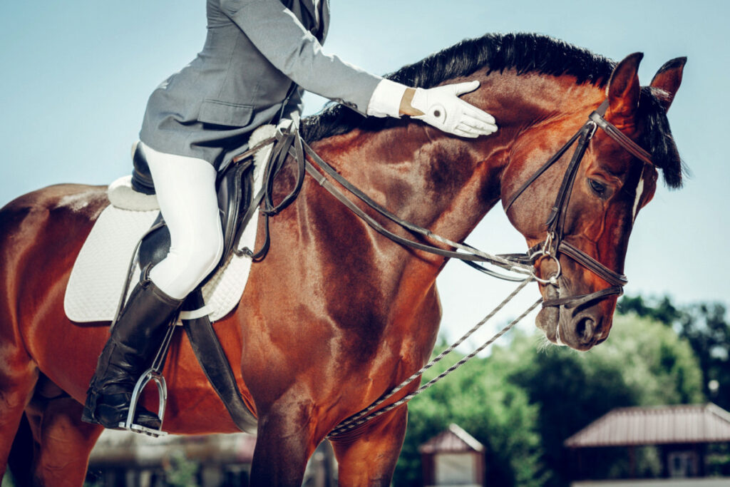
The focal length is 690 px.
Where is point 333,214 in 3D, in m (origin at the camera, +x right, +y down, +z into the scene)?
(-0.13, -0.12, 2.91)

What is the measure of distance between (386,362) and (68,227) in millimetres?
2004

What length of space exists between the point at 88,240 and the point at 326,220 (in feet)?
4.58

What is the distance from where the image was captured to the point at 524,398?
42.5 meters

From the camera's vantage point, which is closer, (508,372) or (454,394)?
(454,394)

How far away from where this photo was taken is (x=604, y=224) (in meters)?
2.68

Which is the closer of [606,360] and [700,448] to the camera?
[700,448]

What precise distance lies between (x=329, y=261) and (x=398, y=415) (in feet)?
3.07

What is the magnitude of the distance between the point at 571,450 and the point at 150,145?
1747 inches

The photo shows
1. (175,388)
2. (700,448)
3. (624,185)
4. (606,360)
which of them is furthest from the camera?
(606,360)

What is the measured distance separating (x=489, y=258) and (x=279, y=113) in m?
1.21

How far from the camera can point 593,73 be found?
285 cm

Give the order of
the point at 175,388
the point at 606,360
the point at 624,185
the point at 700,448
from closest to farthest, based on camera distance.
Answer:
the point at 624,185 < the point at 175,388 < the point at 700,448 < the point at 606,360

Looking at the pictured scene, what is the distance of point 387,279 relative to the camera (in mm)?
2863

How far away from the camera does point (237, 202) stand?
115 inches

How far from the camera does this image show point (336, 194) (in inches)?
114

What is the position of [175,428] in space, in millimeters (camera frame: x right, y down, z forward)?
(-911, 892, 3309)

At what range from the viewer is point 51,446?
3.91 metres

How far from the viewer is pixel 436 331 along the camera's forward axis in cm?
320

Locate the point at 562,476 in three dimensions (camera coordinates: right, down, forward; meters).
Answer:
(14.48, 17.06, 50.31)

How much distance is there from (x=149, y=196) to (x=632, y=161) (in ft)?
7.40

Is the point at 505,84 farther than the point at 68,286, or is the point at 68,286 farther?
the point at 68,286

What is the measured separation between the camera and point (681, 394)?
58.9 meters
